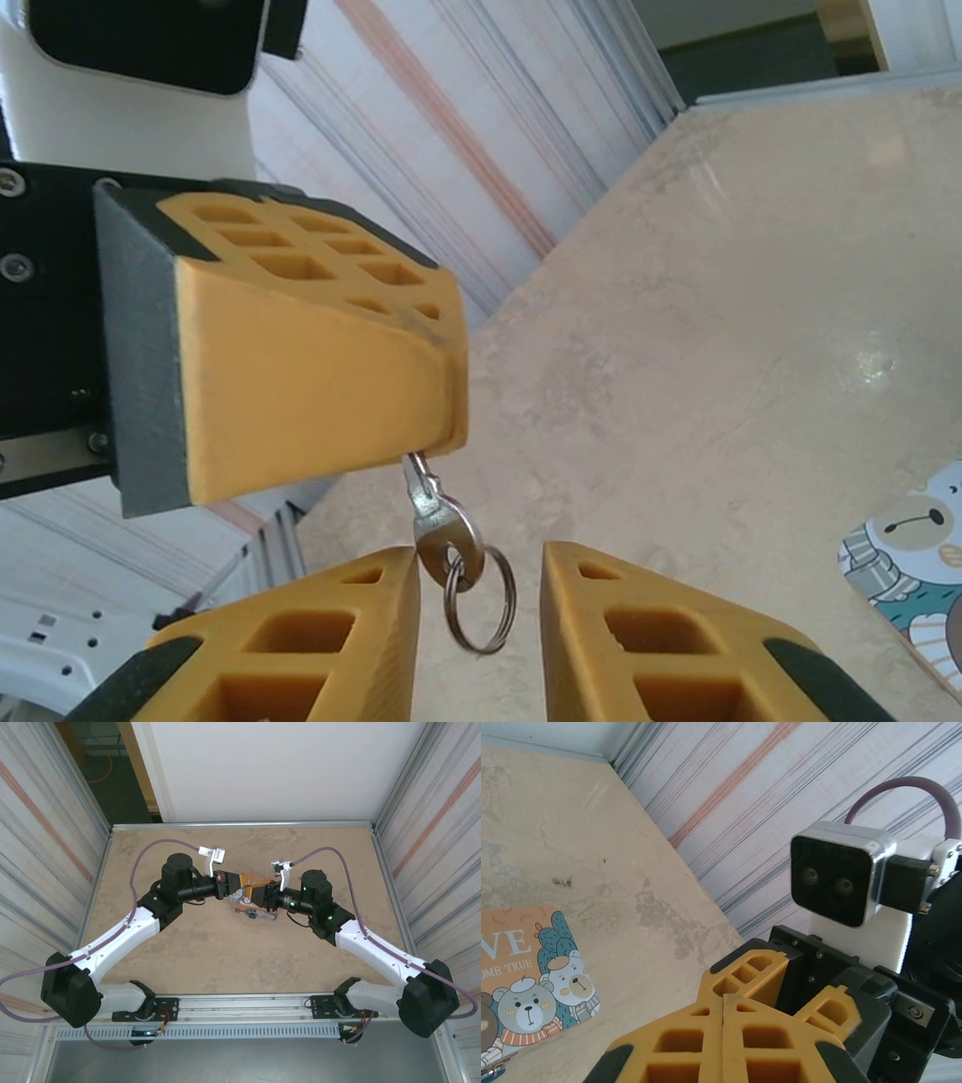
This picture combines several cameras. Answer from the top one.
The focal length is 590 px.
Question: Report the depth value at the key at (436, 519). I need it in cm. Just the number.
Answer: 8.6

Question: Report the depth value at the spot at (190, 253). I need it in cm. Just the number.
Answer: 8.1

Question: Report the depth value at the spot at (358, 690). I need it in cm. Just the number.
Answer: 5.6

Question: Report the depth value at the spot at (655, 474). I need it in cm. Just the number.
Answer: 42.0

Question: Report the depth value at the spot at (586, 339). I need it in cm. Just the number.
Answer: 57.5

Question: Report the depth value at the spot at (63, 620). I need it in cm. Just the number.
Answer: 38.1

